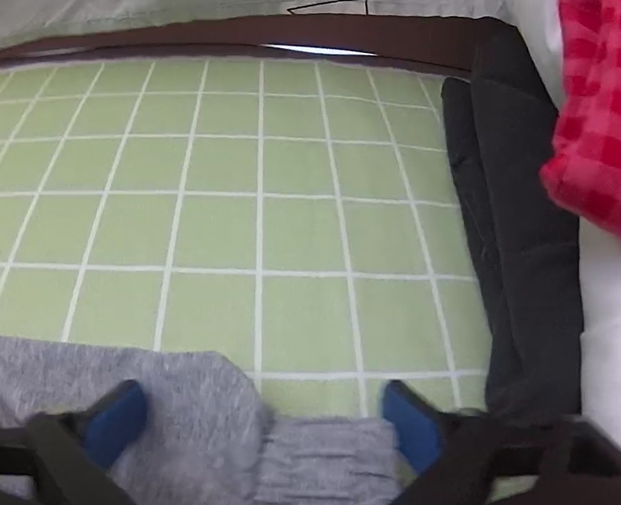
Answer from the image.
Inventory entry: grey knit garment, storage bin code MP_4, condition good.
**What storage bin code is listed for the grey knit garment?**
The storage bin code listed is MP_4.

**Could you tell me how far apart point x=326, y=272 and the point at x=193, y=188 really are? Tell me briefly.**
About 7.9 centimeters.

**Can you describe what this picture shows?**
A gripper with blue-padded fingers is over a grey piece of fabric on a green surface with white grid lines, with dark folded fabric and a red checked cloth on the right.

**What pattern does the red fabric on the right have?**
A checked pattern

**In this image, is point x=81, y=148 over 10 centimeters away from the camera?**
Yep

